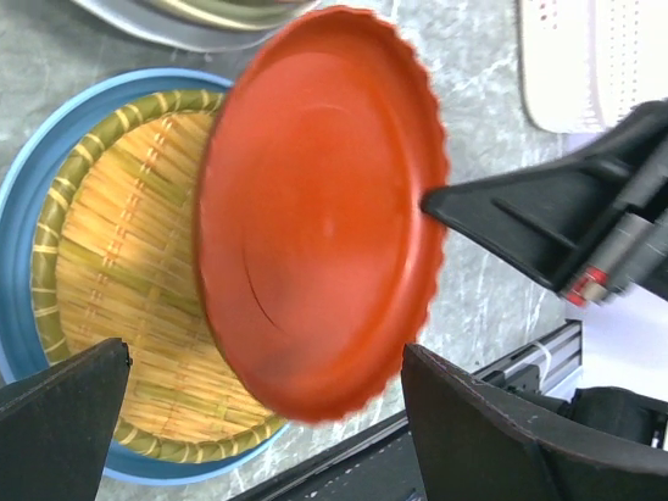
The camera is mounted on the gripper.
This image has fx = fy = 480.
Q1. tool tip to the red plate at pixel column 321, row 256, distance please
Answer in cm. Roughly is fine. Answer in a sentence.
A1. The Euclidean distance from the gripper fingertips to the red plate at pixel column 321, row 256 is 8 centimeters.

Q2. how far ahead of the gripper tips is the yellow woven plate at pixel column 111, row 250 along its axis
Answer in cm. Roughly is fine. Answer in a sentence.
A2. Along where the gripper points, the separation between its tips and the yellow woven plate at pixel column 111, row 250 is 6 centimeters.

Q3. The blue plate at pixel column 11, row 329: how far in front of the fingers, along the direction the hand points in cm? Roughly is fine. Answer in a sentence.
A3. Looking down the gripper's axis, the fingertips are behind the blue plate at pixel column 11, row 329 by 2 centimeters.

Q4. How far to the side of the end effector does the blue plate at pixel column 11, row 329 lie in cm? Roughly is fine. Answer in a sentence.
A4. In the left-right direction, the blue plate at pixel column 11, row 329 is displaced from the claw by 10 centimeters to the left.

Q5. Sideways adjustment for the yellow woven plate at pixel column 111, row 250 in cm? Roughly is fine. Answer in a sentence.
A5. The lateral move that lines the hand up with the yellow woven plate at pixel column 111, row 250 is 7 centimeters to the left.

